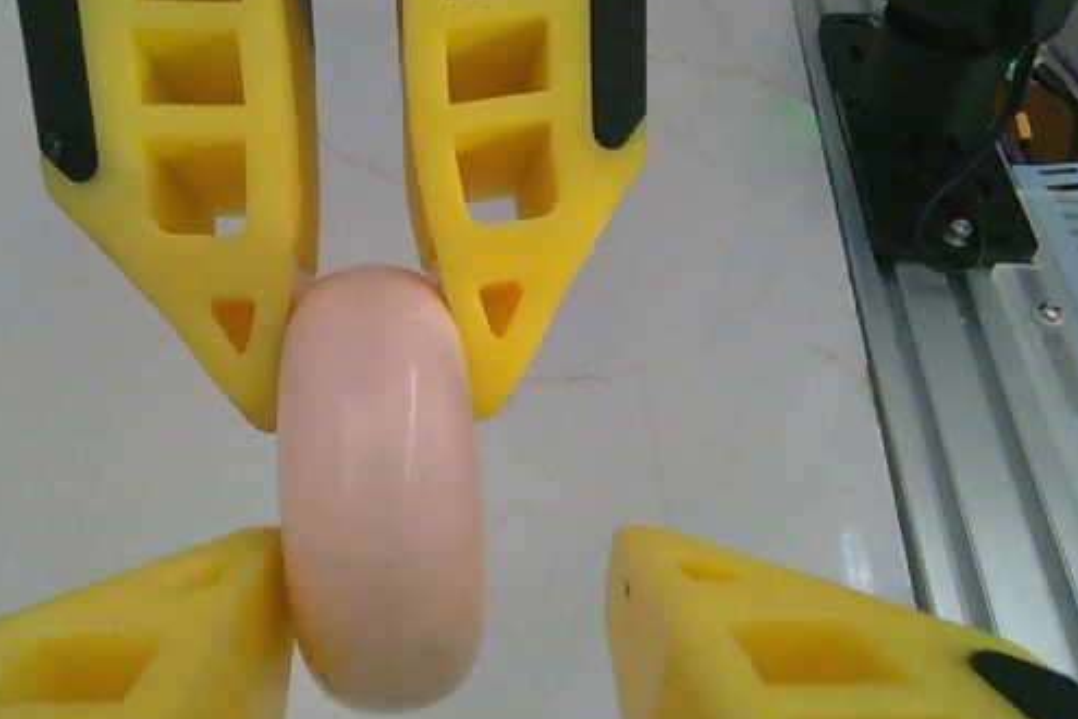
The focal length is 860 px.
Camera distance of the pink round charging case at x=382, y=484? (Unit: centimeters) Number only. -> 8
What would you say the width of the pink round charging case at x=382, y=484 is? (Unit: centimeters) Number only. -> 2
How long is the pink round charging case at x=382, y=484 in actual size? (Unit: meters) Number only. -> 0.04
